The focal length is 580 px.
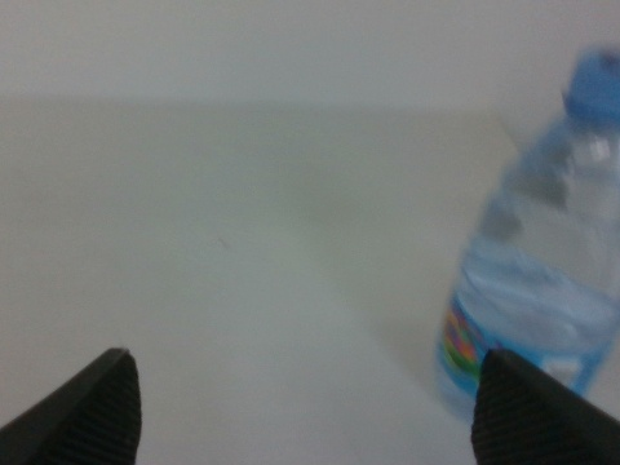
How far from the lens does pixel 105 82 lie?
1.725 ft

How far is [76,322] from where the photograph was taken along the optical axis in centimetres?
30.2

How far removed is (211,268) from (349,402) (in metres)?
0.12

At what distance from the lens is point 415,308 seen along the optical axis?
1.076 feet

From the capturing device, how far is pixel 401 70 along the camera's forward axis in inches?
21.20

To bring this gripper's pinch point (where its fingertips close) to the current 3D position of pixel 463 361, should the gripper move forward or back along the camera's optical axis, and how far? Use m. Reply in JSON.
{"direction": "forward", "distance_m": 0.124}

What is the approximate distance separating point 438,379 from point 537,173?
0.12 meters

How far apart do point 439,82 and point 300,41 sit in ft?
0.44

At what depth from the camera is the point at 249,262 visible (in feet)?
1.16

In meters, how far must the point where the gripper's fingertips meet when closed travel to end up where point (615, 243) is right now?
0.12

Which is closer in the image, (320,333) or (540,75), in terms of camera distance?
(320,333)

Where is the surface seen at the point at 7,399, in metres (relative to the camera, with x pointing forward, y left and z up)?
(0.258, 0.136, -0.075)

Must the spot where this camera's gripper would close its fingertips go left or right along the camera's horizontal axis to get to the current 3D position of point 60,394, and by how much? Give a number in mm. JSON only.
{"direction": "left", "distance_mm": 41}

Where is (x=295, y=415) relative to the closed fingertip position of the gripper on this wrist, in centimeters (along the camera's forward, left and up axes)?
(14.5, 0.7, -5.1)

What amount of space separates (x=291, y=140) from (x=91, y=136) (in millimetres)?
166

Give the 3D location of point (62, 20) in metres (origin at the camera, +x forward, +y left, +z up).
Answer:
(0.491, 0.211, 0.182)

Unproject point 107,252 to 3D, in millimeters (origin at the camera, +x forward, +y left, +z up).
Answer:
(352, 124, -12)

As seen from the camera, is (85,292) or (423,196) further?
(423,196)

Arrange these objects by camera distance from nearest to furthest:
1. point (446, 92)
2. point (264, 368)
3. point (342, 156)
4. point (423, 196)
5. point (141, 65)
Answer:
1. point (264, 368)
2. point (423, 196)
3. point (342, 156)
4. point (141, 65)
5. point (446, 92)

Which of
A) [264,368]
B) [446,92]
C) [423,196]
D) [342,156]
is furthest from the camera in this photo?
[446,92]

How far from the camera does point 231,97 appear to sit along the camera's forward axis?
543 mm

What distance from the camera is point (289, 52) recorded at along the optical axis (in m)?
0.52

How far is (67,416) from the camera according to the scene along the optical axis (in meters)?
0.09

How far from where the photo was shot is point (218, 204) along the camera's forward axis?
0.41 m

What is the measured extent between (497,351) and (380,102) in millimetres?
466

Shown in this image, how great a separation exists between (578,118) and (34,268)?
29.3 cm

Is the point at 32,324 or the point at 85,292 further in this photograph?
the point at 85,292
